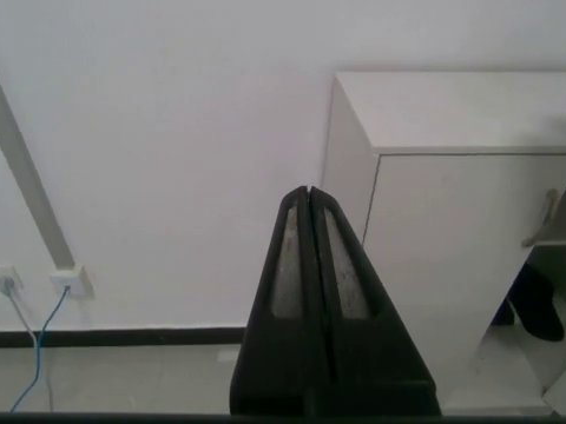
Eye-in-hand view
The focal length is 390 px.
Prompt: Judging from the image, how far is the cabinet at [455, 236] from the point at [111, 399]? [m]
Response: 0.820 m

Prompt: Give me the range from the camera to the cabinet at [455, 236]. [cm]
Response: 44.6 cm

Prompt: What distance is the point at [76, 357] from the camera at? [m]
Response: 0.928 m

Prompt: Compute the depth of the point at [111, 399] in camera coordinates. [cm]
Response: 86.3 cm

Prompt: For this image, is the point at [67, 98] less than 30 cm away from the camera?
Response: no

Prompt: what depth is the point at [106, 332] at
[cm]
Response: 91.3 cm

